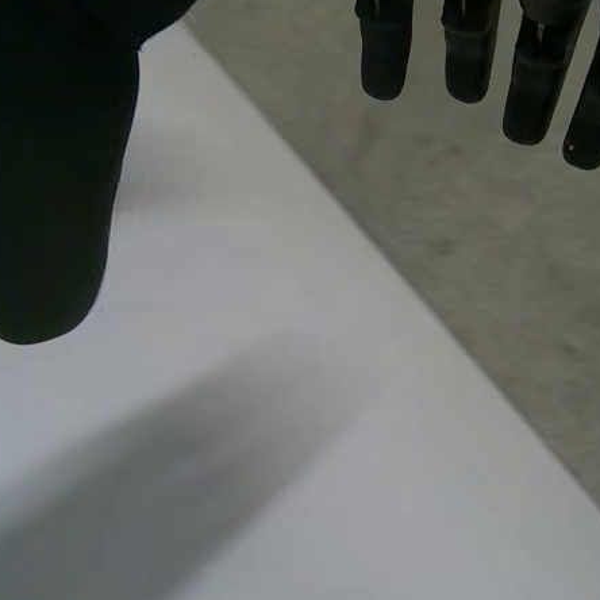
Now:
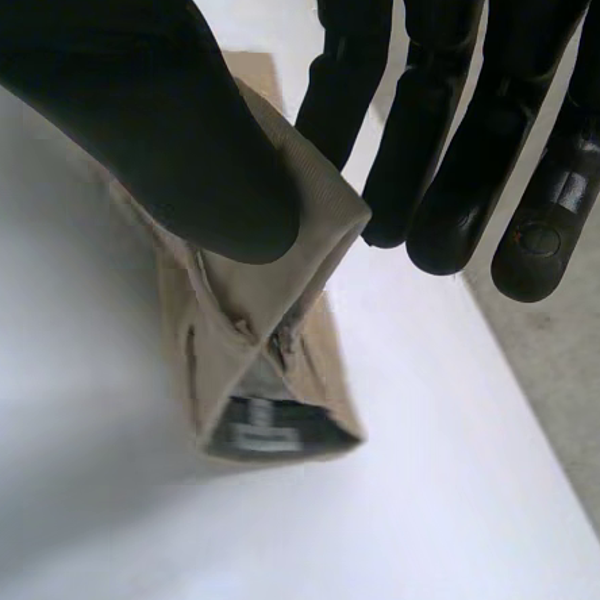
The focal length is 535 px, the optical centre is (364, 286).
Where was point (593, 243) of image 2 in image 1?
[473, 155]
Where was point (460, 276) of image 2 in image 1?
[351, 222]
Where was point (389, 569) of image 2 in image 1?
[333, 529]
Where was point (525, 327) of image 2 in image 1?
[428, 258]
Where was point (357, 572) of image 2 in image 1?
[295, 541]
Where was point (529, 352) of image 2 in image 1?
[437, 281]
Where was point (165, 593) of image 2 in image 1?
out of view
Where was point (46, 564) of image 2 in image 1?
out of view
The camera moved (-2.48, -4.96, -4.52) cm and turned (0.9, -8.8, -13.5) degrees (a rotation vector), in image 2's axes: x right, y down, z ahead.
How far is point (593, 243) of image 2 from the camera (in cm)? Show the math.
Same point in image 1: (473, 155)
Lens distortion: small
With the camera's turn undone = (473, 155) rotated by (-0.9, 8.8, 13.5) degrees = (589, 198)
Shift in y = 198 − 243 = -45 px
Pixels from centre = 198 − 286 = -88 px
Depth = (focal length × move down − pixels from centre × move ahead) ÷ shift = (535 × (-4.96) − (-88) × (-4.52)) ÷ (-45) = (-2653.6 − 397.76) ÷ (-45) = -3051.36 ÷ (-45) = 67.8 cm
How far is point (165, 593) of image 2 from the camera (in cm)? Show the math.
Same point in image 1: out of view, so can't triangulate
Depth ≈ 29.1 cm
